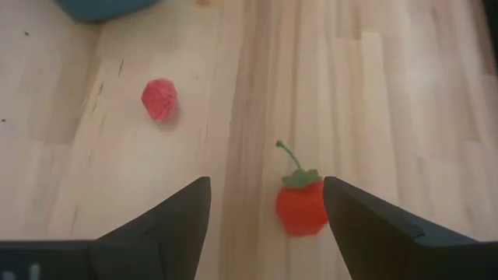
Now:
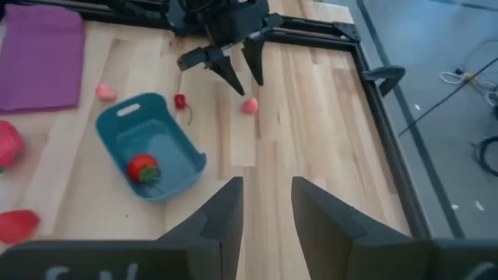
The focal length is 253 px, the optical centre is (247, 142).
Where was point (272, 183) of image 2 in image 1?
[292, 26]
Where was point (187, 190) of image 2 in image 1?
[142, 12]
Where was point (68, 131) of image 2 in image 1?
out of view
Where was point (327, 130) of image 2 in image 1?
out of view
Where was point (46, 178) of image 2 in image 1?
out of view
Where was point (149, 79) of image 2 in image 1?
out of view
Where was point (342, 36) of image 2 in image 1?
out of view
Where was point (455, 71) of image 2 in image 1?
out of view
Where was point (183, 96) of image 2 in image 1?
out of view
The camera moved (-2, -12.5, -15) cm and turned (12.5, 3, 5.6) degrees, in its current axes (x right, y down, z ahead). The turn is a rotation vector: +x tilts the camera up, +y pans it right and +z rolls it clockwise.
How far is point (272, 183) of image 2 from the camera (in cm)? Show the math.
Same point in image 1: (292, 26)
Lens distortion: small
Without the rotation = (292, 26) rotated by (-12.5, -3, -5.6) degrees = (268, 85)
Parallax in y = 85 - 183 = -98 px
Pixels from centre = 85 - 142 = -57 px
Depth = (focal length * move down - pixels from centre * move ahead) / parallax = (253 * (-12.5) - (-57) * (-15)) / (-98) = (-3162.5 - 855) / (-98) = -4017.5 / (-98) = 41.0 cm
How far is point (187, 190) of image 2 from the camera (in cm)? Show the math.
Same point in image 1: (142, 12)
Lens distortion: small
Without the rotation = (142, 12) rotated by (-12.5, -3, -5.6) degrees = (126, 84)
Parallax in y = 84 - 190 = -106 px
Pixels from centre = 84 - 142 = -58 px
Depth = (focal length * move down - pixels from centre * move ahead) / parallax = (253 * (-12.5) - (-58) * (-15)) / (-106) = (-3162.5 - 870) / (-106) = -4032.5 / (-106) = 38.0 cm
